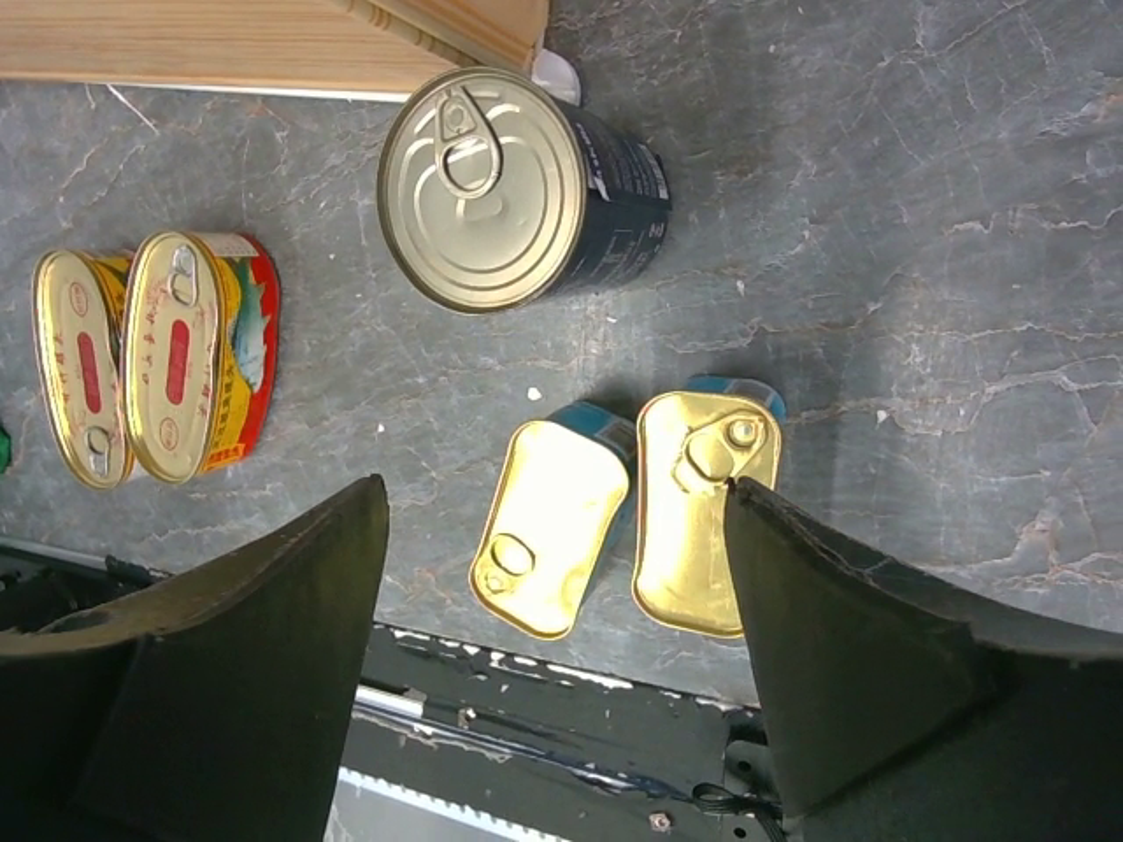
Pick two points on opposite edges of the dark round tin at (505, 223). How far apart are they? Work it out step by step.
Actual size ≈ 7.2 cm
Endpoints: (458, 311), (570, 105)
Size in pixels = √((570 − 458)² + (311 − 105)²) = 234 px
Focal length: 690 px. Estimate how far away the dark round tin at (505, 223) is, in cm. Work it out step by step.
Distance = focal length × actual size ÷ size in pixels = 690 × 7.2 ÷ 234 = 21.2 cm
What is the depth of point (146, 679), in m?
0.06
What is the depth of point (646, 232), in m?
0.27
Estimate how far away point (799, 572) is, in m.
0.10
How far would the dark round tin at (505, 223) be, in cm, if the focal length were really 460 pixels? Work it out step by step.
Distance = focal length × actual size ÷ size in pixels = 460 × 7.2 ÷ 234 = 14.2 cm
